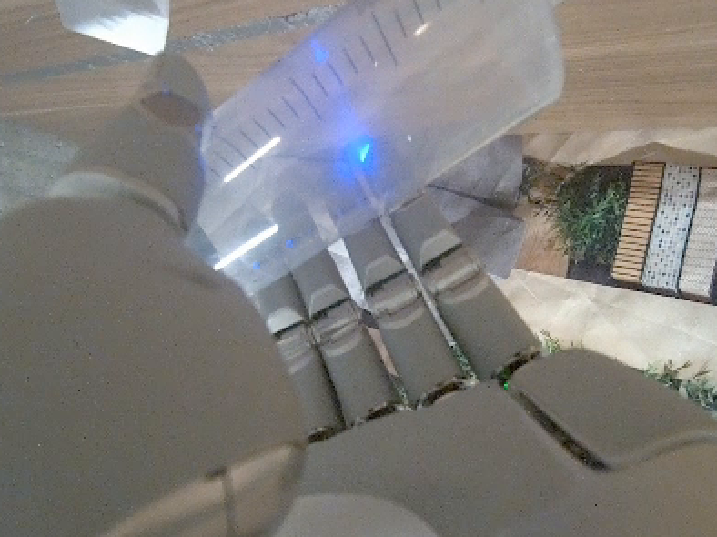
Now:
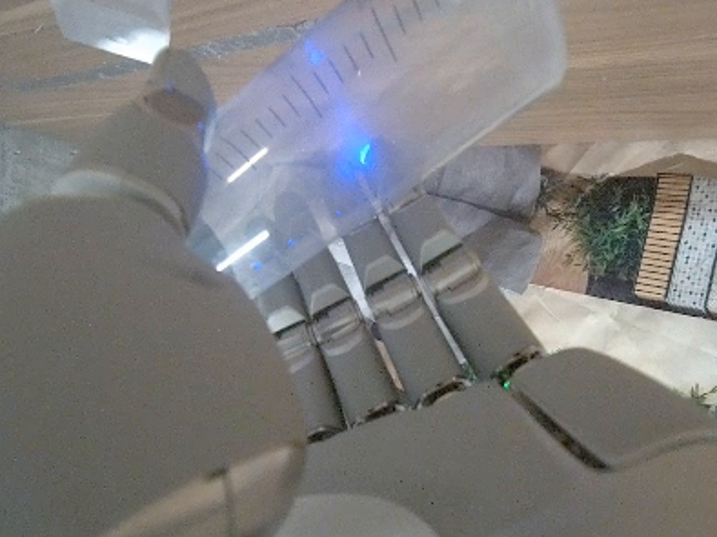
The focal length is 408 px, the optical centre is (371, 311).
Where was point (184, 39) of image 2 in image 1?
[177, 30]
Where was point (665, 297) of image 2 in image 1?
[640, 279]
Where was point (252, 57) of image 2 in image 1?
[243, 48]
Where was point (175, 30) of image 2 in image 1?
[171, 21]
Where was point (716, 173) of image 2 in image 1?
[686, 161]
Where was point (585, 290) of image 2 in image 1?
[565, 273]
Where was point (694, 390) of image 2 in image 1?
[667, 366]
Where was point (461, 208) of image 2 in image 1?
[447, 197]
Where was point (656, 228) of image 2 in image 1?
[631, 213]
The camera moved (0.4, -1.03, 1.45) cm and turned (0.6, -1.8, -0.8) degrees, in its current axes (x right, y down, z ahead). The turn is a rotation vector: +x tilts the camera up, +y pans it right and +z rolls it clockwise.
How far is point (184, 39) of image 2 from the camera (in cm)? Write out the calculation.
Same point in image 1: (177, 30)
Lens distortion: small, but non-square pixels can throw off triangulation
Depth ≈ 33.2 cm
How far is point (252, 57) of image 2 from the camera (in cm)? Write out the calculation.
Same point in image 1: (243, 48)
Lens distortion: small, but non-square pixels can throw off triangulation
Depth ≈ 34.9 cm
